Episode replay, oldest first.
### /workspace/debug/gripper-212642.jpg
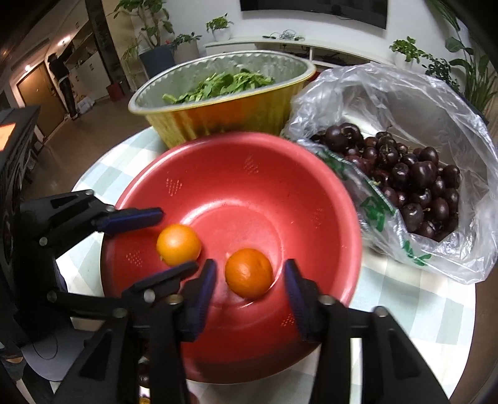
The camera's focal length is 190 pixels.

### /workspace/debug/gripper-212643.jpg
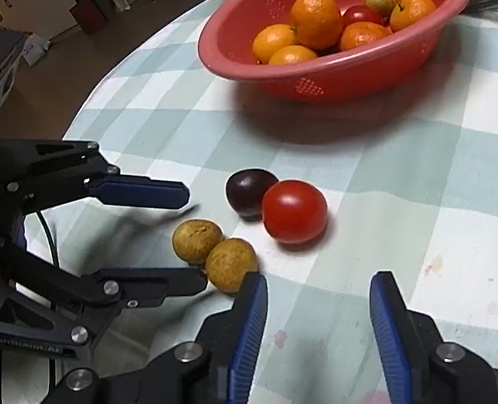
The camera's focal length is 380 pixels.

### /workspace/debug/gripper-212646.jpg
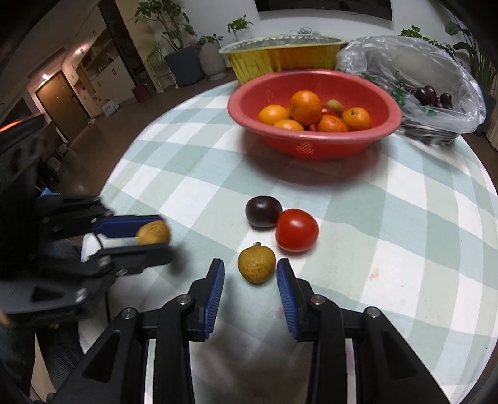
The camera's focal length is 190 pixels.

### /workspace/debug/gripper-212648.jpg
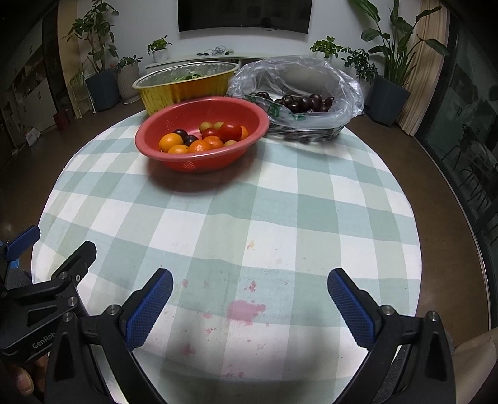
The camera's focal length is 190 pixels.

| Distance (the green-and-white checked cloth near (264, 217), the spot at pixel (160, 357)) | 7.3 inches |
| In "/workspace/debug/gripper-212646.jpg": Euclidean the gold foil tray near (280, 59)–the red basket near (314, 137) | 7.7 inches |
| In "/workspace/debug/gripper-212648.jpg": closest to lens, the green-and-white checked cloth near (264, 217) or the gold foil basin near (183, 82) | the green-and-white checked cloth |
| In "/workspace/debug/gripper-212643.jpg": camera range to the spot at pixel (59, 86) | 92.9 inches |
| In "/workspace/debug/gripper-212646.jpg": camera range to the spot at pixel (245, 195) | 7.2 inches |
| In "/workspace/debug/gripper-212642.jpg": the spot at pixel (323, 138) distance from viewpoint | 7.5 inches |
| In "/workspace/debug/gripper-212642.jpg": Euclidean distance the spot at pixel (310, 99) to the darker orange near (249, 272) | 6.4 inches |
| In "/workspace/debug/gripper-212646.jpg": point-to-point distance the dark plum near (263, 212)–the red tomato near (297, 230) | 1.3 inches |
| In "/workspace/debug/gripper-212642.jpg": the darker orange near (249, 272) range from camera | 5.3 inches |
